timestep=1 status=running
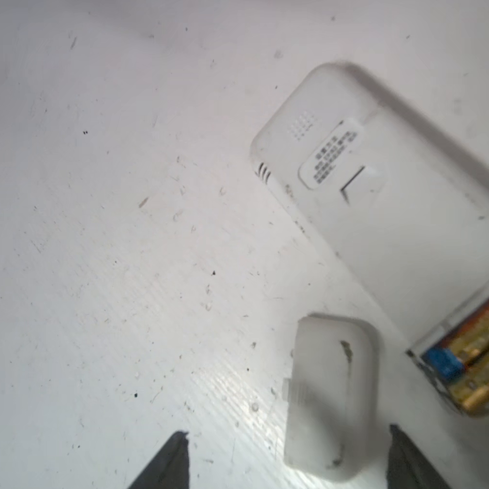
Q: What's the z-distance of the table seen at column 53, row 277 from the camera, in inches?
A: Roughly 8.5 inches
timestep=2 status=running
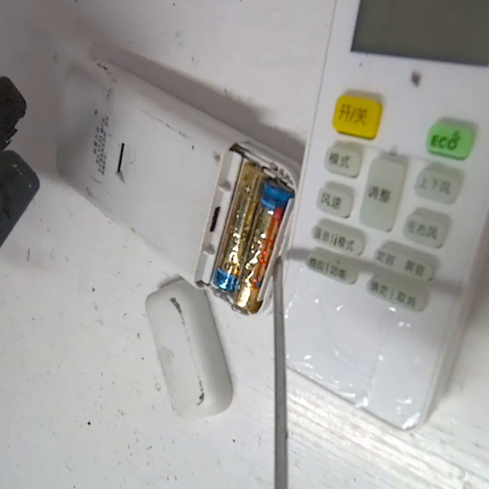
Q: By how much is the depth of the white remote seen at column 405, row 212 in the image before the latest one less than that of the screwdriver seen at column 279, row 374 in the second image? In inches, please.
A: 1.0 inches
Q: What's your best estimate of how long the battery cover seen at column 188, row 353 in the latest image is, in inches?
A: Roughly 2.1 inches
